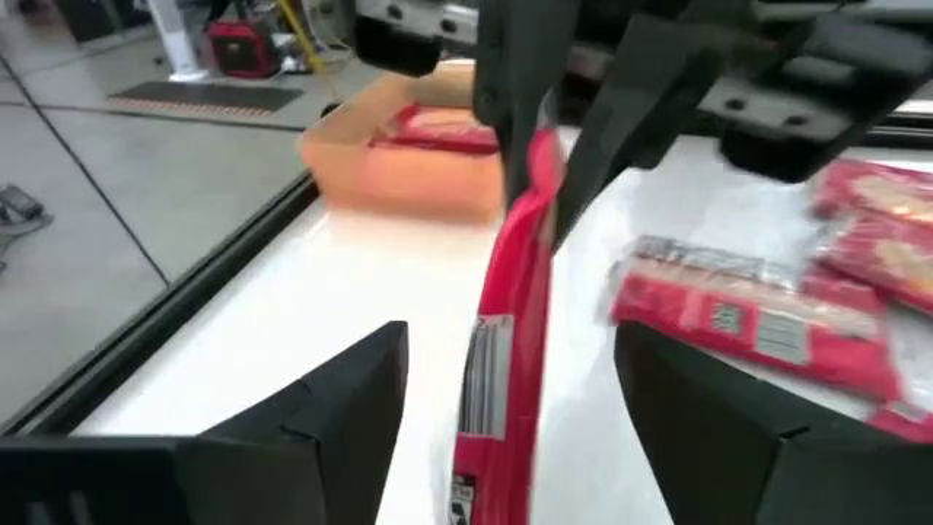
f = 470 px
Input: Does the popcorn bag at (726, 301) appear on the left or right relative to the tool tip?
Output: The popcorn bag at (726, 301)? right.
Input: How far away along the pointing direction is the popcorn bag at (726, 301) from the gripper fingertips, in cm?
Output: Approximately 18.7 centimeters.
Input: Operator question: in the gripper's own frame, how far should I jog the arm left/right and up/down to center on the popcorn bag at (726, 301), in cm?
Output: It's 15.8 centimeters right and 7.1 centimeters down in the gripper's frame.
